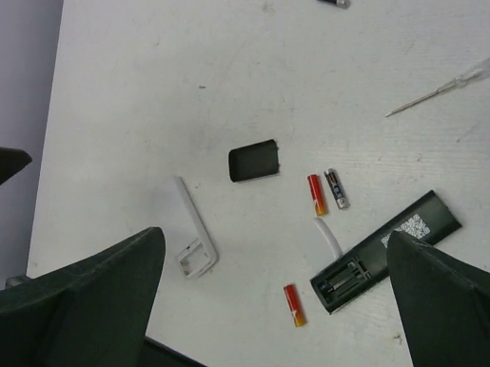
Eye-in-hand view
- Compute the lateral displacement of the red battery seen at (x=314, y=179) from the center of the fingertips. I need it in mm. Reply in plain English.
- The sideways correction needed to align the end effector with the red battery seen at (x=314, y=179) is 37 millimetres to the right.
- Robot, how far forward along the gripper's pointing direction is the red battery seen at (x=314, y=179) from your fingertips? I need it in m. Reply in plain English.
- Depth-wise, along the approach, the red battery seen at (x=314, y=179) lies in front of the fingers by 0.176 metres.
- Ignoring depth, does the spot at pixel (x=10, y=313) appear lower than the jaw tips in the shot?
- Yes.
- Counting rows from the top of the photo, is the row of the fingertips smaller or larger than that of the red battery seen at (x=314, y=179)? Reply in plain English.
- The row number is larger for the fingertips.
